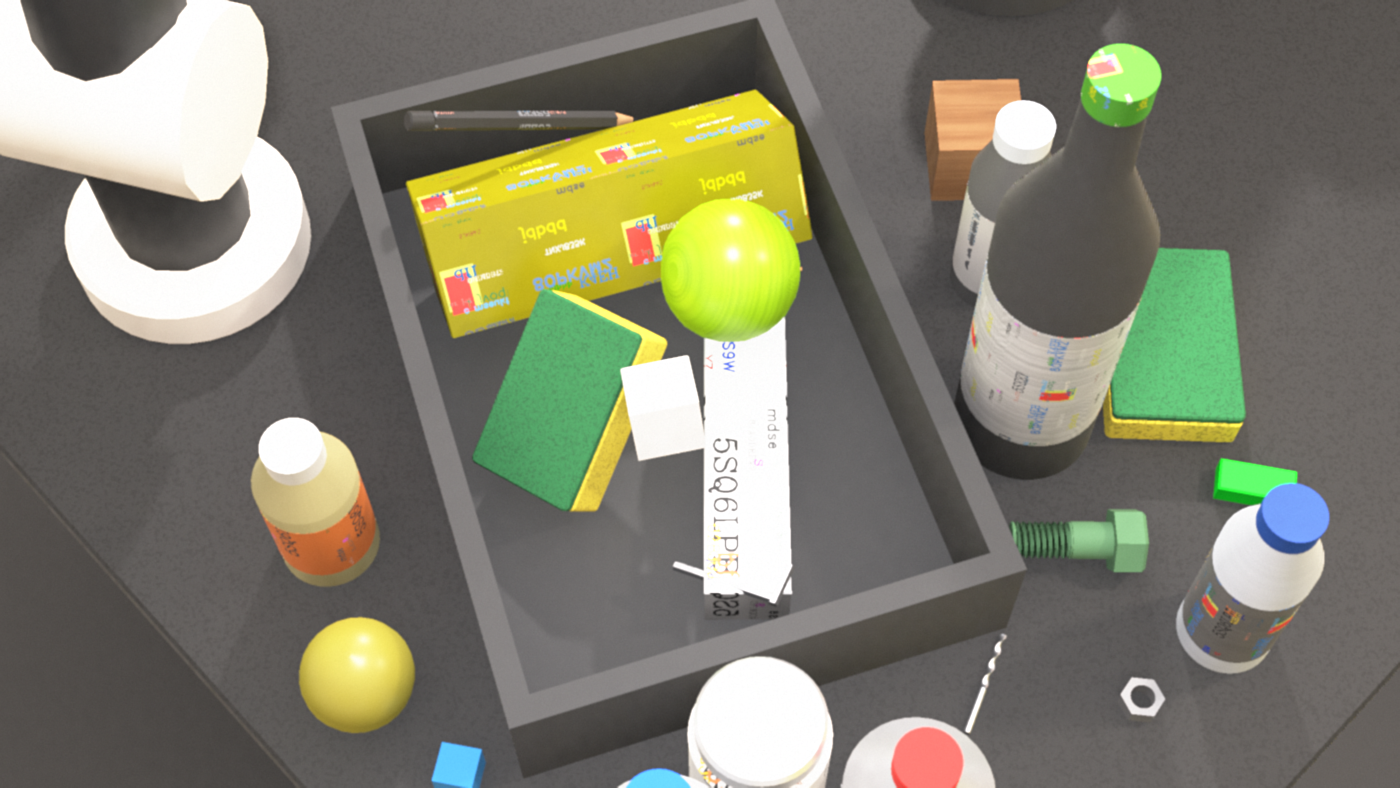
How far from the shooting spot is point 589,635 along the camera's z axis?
3.239 feet

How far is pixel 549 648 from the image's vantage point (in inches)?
38.74

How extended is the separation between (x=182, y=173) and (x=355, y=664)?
10.05 inches

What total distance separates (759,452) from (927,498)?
0.317 feet

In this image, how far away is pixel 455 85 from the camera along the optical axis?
3.513 ft

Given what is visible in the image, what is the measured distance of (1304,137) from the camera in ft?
3.75

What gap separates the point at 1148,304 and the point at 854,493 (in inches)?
7.71

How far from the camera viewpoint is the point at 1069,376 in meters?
0.93

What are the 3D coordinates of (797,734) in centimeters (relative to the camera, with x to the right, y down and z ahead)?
(4.3, 14.9, 83.3)

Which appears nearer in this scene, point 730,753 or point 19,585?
point 730,753

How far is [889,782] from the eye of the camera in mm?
828

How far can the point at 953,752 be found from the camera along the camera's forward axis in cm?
81.6

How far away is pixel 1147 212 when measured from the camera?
86.3 cm

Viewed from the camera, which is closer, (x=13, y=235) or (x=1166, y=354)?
(x=1166, y=354)

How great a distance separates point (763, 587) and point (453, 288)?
230 millimetres

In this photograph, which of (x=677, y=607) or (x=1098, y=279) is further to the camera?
(x=677, y=607)

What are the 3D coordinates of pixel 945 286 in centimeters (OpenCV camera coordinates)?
(14.1, -6.2, 109.3)
